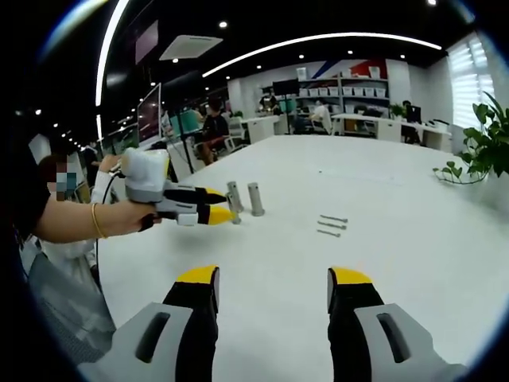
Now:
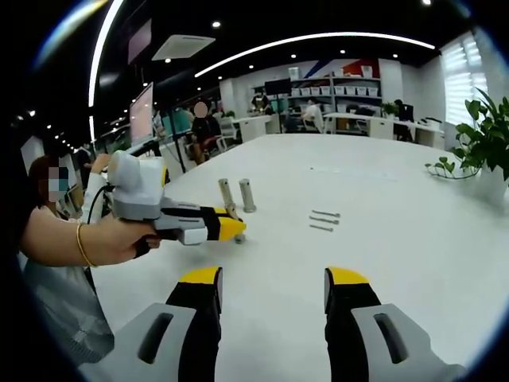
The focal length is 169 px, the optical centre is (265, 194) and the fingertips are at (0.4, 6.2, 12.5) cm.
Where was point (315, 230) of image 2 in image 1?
[322, 235]
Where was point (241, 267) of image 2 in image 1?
[246, 268]
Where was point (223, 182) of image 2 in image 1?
[232, 185]
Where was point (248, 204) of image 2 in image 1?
[257, 207]
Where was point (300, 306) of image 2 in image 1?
[303, 308]
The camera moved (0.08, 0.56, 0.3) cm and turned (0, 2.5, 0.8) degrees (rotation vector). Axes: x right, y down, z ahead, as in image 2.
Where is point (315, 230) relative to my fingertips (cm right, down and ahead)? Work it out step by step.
Same point in image 1: (322, 235)
Lens distortion: small
Corrected for the turn = (322, 235) rotated by (0, -2.5, -0.8) degrees = (314, 234)
Parallax in y = 234 − 230 = 4 px, too small to triangulate
Depth ≈ 25.8 cm
Right of the camera ≈ 8.1 cm
Down from the camera ≈ 5.9 cm
From the fingertips = (right, down, depth) − fingertips = (8.1, 5.9, 25.8) − (0.4, 6.2, 12.5) = (7.7, -0.3, 13.3) cm
Would closing now pinch that exact spot? no
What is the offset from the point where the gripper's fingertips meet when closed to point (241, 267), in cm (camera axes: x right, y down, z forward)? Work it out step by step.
Same point in image 1: (246, 268)
Lens distortion: small
Corrected for the turn = (246, 268) rotated by (0, -2.5, -0.8) degrees = (240, 269)
Parallax in y = 269 − 267 = 2 px, too small to triangulate
Depth ≈ 21.5 cm
Right of the camera ≈ -3.3 cm
Down from the camera ≈ 10.0 cm
From the fingertips = (right, down, depth) − fingertips = (-3.3, 10.0, 21.5) − (0.4, 6.2, 12.5) = (-3.7, 3.8, 9.0) cm
Would closing now pinch that exact spot? no
